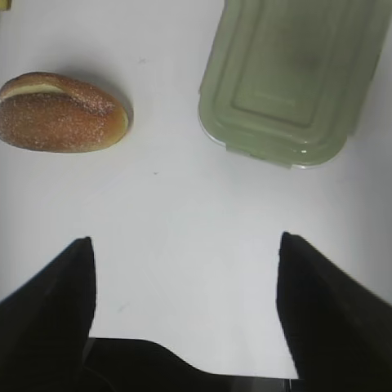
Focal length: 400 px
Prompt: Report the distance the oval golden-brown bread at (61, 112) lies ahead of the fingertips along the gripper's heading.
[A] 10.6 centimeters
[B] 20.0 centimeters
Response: B

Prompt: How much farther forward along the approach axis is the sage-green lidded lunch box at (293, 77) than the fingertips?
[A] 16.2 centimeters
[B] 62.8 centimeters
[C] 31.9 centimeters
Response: A

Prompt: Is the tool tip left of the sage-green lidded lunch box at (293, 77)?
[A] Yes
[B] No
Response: A

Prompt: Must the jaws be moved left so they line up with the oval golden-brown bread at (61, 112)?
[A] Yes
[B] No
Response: A

